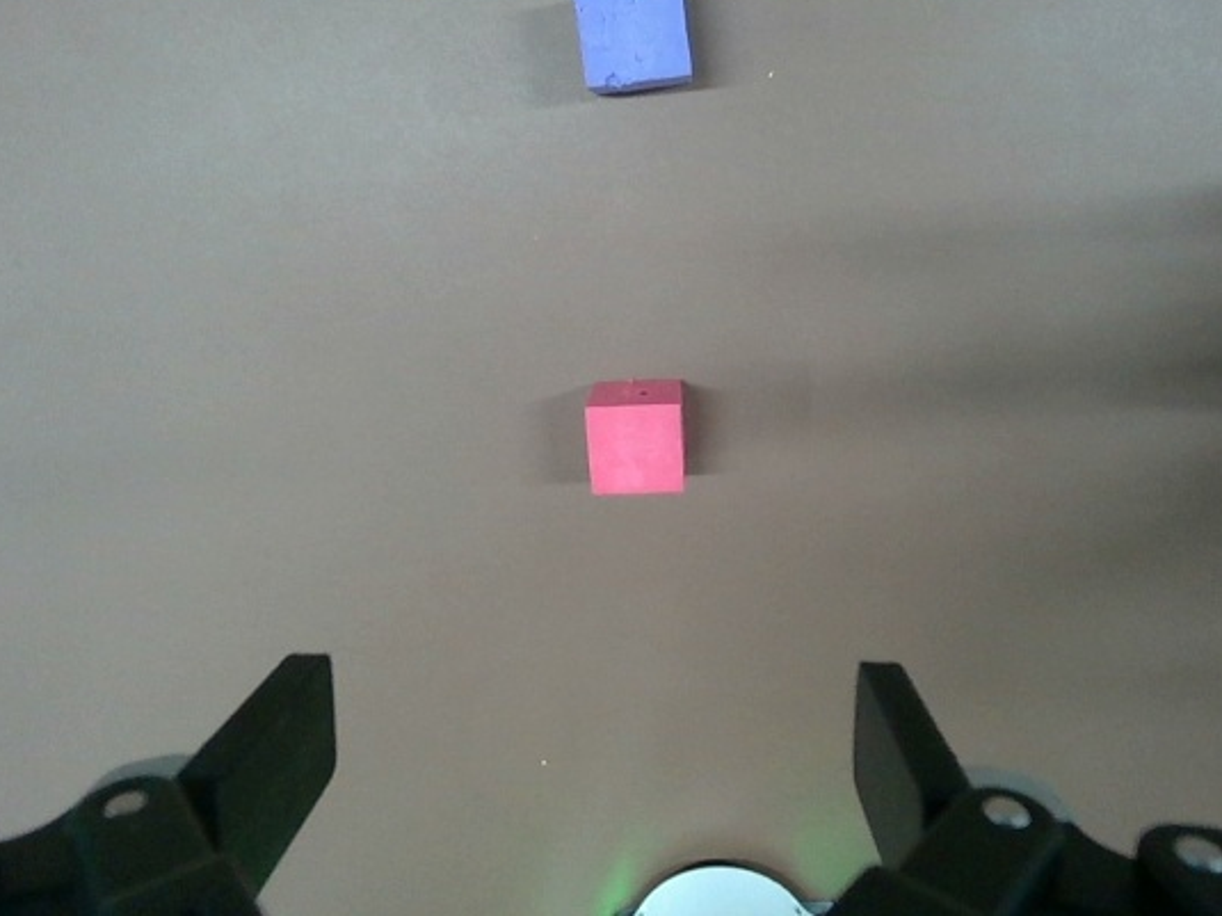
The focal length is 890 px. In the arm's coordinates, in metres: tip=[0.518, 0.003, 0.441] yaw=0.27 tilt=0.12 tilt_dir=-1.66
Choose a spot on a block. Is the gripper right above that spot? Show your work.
Block: at (631, 14)
Spot straight below the gripper: (664, 335)
Gap right in the image ≈ -0.012 m
Gap up in the image ≈ 0.194 m
Image right, in the arm's axes = (cos(yaw), sin(yaw)) = (cos(0.27), sin(0.27)) = (0.964, 0.267)
Image up, in the arm's axes = (-sin(yaw), cos(yaw)) = (-0.267, 0.964)
Move = gap right × image right + gap up × image up = -0.012 × (0.964, 0.267) + 0.194 × (-0.267, 0.964) = (-0.063, 0.184) m
Target = tip + move = (0.518, 0.003) + (-0.063, 0.184) = (0.455, 0.187) m
Distance to move = √((-0.063)² + 0.184²) = 0.194 m
Lined up (within 0.02 m)? 0.194 ≥ 0.02, so no
